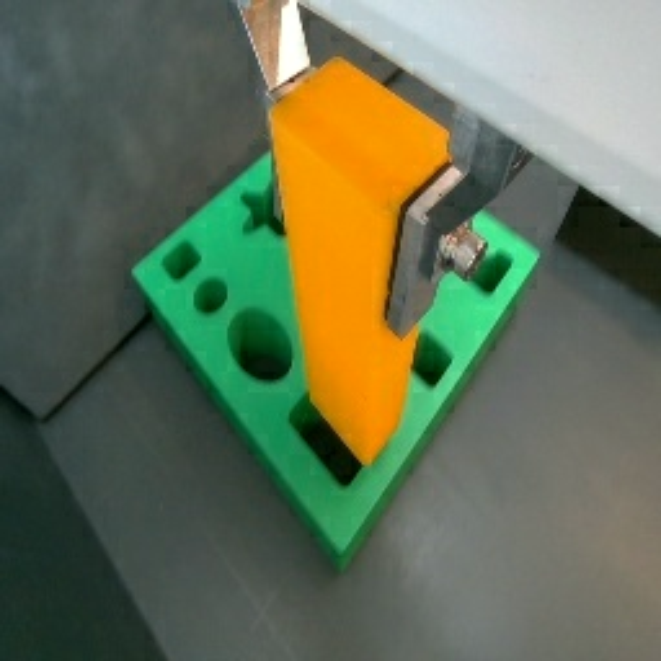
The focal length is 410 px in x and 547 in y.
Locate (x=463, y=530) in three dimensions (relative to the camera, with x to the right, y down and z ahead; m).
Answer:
(0.097, 0.102, 0.277)

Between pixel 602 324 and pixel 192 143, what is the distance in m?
0.386

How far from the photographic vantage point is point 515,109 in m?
0.067

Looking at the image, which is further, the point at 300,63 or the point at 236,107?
the point at 236,107

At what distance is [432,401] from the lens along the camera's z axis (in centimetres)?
26.6

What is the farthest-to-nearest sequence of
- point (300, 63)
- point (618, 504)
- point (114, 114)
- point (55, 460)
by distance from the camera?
point (114, 114) > point (55, 460) > point (618, 504) > point (300, 63)

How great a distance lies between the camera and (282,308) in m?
0.301

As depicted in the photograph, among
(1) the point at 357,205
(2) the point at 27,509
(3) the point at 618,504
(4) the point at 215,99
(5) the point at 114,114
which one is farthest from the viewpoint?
(4) the point at 215,99

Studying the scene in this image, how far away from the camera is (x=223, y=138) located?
0.394 metres

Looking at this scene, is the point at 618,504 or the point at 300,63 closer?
the point at 300,63

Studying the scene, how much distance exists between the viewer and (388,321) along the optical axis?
13.7 cm

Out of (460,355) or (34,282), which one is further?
(34,282)

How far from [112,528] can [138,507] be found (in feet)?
0.064

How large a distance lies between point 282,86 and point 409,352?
9.8cm

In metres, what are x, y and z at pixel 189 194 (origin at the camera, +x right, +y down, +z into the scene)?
(-0.125, -0.098, 0.378)

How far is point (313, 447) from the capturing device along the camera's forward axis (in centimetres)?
30.4

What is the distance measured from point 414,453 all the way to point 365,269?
0.546 feet

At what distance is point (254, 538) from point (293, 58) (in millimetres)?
232

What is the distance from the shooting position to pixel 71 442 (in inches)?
12.39

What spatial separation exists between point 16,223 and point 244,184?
0.574 ft

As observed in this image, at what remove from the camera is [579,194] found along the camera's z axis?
40.9 cm

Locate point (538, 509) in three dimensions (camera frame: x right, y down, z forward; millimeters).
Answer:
(151, 93, 281)

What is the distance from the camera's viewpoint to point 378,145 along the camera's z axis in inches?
4.62
